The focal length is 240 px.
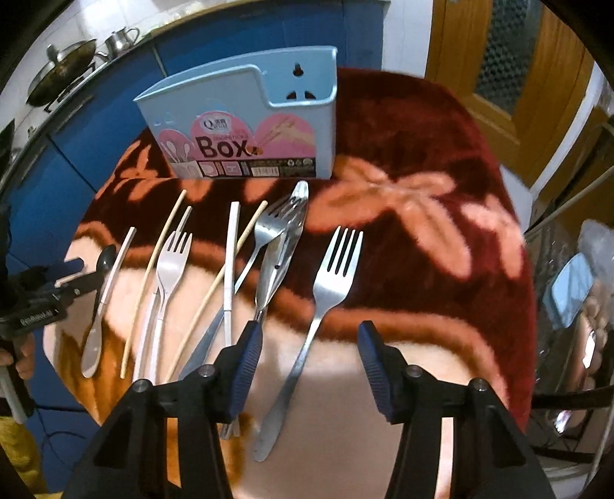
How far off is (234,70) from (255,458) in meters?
0.263

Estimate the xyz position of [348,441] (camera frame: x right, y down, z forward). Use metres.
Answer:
(0.025, 0.108, 0.115)

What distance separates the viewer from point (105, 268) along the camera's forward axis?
0.189 metres

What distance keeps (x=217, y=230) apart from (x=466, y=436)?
20.7 cm

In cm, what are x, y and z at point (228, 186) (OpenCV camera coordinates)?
(-7.6, -7.7, 20.8)

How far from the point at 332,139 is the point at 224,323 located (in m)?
0.174

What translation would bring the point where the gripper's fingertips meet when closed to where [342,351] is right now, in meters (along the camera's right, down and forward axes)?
(0.020, 0.016, 0.010)

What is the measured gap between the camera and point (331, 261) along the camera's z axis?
0.537ft

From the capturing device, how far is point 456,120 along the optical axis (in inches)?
8.63

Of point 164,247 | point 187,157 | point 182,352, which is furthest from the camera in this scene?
point 187,157

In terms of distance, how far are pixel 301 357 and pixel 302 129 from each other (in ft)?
0.541

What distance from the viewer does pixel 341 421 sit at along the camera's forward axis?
0.121 metres

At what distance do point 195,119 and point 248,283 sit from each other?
0.483ft

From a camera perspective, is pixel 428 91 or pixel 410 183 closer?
pixel 410 183

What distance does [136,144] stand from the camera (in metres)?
0.291

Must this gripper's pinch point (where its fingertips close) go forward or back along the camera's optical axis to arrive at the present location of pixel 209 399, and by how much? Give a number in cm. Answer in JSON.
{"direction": "back", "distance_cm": 6.4}

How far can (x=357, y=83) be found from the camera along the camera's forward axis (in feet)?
0.947

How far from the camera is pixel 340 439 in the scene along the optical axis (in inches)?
4.57

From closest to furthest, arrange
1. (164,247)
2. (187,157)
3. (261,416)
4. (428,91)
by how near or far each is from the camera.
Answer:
(261,416), (164,247), (187,157), (428,91)

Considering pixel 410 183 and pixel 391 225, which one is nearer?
pixel 391 225

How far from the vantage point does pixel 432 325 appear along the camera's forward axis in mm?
138

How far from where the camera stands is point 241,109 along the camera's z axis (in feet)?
0.479

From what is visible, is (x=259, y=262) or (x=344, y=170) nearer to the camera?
(x=259, y=262)

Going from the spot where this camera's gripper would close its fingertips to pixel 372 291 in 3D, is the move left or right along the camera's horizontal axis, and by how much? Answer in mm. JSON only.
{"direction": "right", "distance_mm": 42}

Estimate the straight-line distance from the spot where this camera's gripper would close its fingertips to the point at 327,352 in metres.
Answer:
0.023

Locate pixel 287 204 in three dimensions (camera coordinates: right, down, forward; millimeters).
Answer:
(-16, -50, 184)

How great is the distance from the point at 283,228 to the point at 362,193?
0.074 meters
